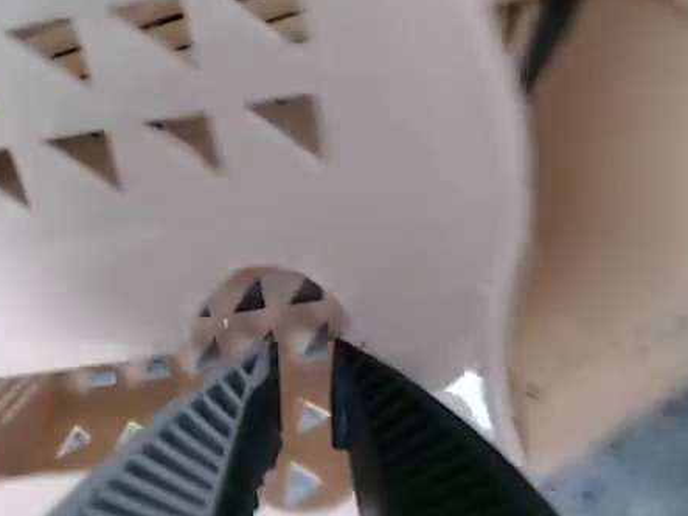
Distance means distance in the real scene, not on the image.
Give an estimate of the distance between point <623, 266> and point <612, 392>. approximately 37 millimeters
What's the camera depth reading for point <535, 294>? approximately 170 millimeters
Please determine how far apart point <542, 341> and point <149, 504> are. approximately 115 millimeters
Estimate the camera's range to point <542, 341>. approximately 176 millimeters
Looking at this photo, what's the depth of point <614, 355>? approximately 178 millimeters
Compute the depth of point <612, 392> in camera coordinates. approximately 183 millimeters
